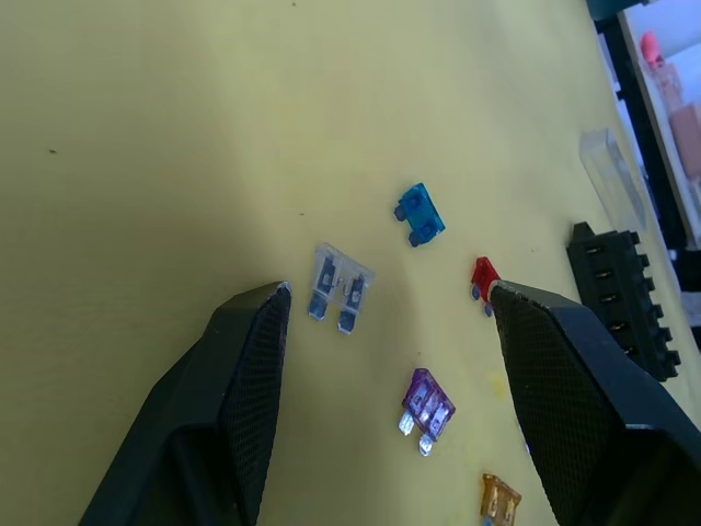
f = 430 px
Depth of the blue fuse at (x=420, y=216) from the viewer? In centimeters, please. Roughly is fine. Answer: It's 14 cm away.
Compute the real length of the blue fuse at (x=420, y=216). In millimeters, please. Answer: Maybe 17 mm.
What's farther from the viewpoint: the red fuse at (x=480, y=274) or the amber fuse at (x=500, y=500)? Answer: I'd go with the red fuse.
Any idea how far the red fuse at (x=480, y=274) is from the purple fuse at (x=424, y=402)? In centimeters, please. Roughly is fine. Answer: Close to 6 cm.
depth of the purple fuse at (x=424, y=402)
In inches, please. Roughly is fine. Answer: Depth: 5 in.
